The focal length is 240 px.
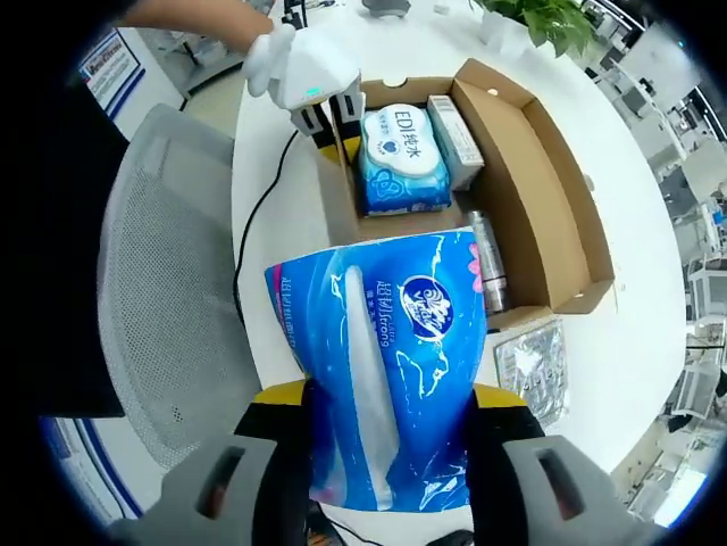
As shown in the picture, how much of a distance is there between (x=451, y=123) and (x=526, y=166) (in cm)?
9.8

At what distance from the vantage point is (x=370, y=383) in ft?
0.259

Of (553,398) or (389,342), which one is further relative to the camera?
(553,398)

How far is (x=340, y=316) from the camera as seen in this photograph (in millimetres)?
82

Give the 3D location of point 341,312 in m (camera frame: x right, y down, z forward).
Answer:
(-0.014, 0.012, 0.082)

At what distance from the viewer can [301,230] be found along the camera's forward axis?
26.6 centimetres

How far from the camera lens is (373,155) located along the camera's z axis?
8.62 inches

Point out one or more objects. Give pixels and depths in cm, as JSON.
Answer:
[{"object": "foil pouch", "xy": [532, 364], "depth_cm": 24.6}, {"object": "blue tissue pack", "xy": [381, 375], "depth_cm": 7.9}, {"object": "shoe box", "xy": [568, 216], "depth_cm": 23.3}]

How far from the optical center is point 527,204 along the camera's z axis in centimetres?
18.8

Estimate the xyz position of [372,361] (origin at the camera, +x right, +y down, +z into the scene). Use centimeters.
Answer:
(-0.3, 2.9, 7.9)

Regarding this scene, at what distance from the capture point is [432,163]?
21.8 cm

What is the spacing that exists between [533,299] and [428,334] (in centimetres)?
17.5

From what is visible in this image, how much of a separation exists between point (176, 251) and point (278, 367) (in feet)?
0.664

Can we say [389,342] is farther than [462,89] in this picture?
No

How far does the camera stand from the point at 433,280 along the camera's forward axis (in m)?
0.079

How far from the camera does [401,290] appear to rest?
0.259ft

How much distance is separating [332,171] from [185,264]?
0.750ft

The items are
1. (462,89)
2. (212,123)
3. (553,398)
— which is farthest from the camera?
(212,123)
